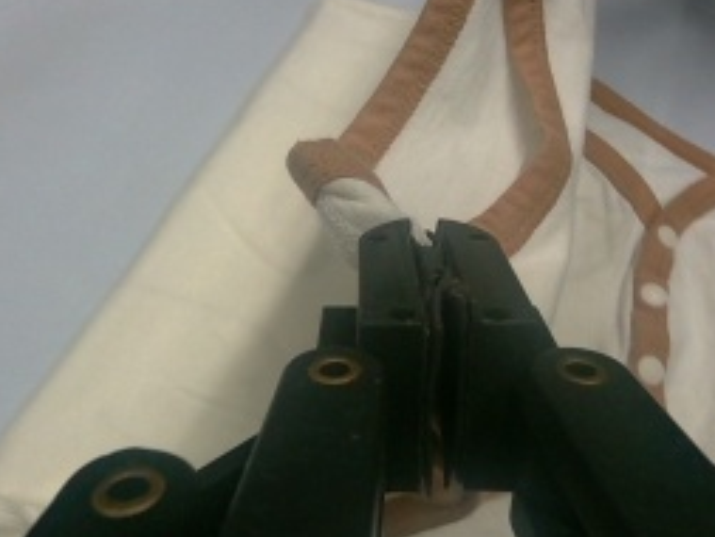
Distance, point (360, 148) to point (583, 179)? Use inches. 5.2 in.
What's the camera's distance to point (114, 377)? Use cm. 19.9 cm.
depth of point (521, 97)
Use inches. 6.4 in.
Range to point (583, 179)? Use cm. 23.9 cm.
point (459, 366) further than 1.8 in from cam Yes.
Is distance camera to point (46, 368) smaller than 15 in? Yes.
